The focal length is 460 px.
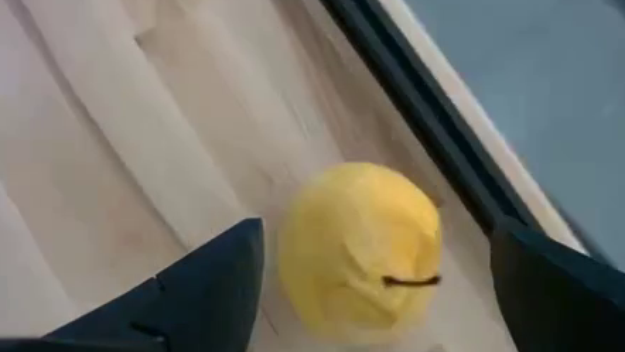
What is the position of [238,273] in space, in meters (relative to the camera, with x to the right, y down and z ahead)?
(-0.014, 0.018, 0.087)

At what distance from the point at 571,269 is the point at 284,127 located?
0.594ft

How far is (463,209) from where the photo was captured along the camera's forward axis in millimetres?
238

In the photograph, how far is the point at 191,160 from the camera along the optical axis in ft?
0.775

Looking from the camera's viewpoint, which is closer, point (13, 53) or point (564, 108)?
point (13, 53)

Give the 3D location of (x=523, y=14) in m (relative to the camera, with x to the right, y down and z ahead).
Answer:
(0.567, -0.433, 1.193)

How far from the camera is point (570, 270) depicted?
2.98 inches

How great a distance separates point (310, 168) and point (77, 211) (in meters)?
0.113

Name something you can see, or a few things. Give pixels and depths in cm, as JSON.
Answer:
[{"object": "yellow pear", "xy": [361, 250], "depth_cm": 17.6}]

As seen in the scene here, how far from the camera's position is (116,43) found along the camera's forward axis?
24.7 centimetres

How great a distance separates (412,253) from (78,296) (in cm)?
15.3

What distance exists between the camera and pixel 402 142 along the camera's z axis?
24.5 cm

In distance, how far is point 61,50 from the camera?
245 millimetres

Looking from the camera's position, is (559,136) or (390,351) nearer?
(390,351)

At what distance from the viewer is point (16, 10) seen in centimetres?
24.8

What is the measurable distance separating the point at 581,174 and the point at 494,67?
0.350 m

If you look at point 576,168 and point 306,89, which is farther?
point 576,168

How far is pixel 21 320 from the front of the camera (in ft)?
0.708
